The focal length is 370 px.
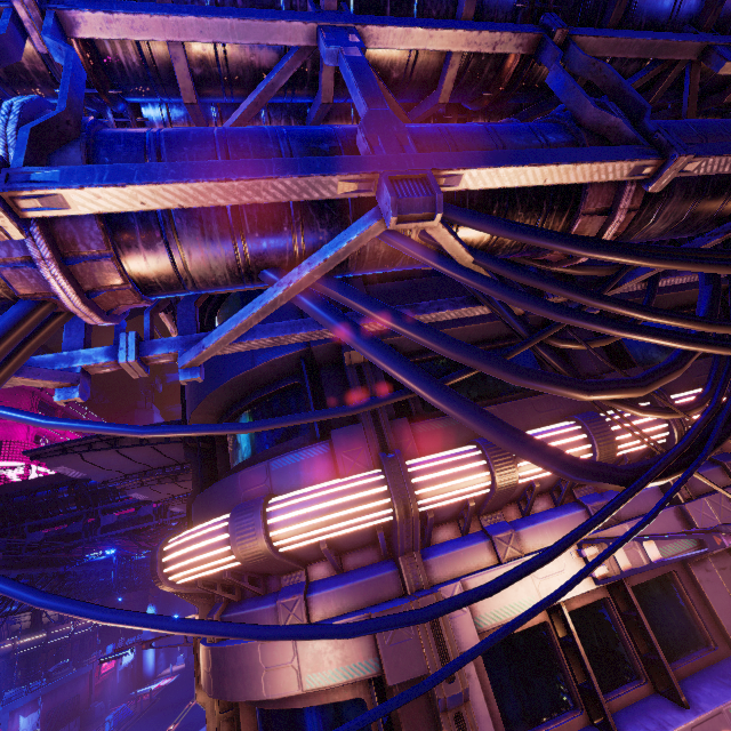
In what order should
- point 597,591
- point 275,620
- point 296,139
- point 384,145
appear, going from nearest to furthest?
point 384,145 → point 296,139 → point 275,620 → point 597,591

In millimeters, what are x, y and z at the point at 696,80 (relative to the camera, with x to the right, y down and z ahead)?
(4852, -4182, 5363)

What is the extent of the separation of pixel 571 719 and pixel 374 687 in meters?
2.95

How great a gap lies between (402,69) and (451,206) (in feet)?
8.48

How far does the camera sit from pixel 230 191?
2375mm

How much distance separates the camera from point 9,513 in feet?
93.2

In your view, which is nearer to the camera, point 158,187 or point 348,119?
point 158,187

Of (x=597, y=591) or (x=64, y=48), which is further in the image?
(x=597, y=591)

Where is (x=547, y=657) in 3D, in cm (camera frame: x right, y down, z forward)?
(275, 441, 552)

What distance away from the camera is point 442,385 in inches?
117

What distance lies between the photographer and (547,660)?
5.50 meters

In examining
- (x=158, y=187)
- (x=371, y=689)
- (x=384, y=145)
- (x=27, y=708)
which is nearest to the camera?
(x=158, y=187)

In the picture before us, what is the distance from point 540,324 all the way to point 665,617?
551 centimetres

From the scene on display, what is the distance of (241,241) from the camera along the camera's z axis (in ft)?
9.80

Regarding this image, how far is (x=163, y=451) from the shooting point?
1165cm

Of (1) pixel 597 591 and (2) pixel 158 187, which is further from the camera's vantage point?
(1) pixel 597 591

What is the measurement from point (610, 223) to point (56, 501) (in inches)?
1543

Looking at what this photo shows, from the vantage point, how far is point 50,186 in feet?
6.82

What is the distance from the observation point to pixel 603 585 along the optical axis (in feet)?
17.8

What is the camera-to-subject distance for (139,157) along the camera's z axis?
2678 mm

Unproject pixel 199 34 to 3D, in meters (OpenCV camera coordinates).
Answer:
(-1.50, -2.99, 3.31)

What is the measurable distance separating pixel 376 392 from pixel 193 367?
309cm

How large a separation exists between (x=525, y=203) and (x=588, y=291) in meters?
1.04
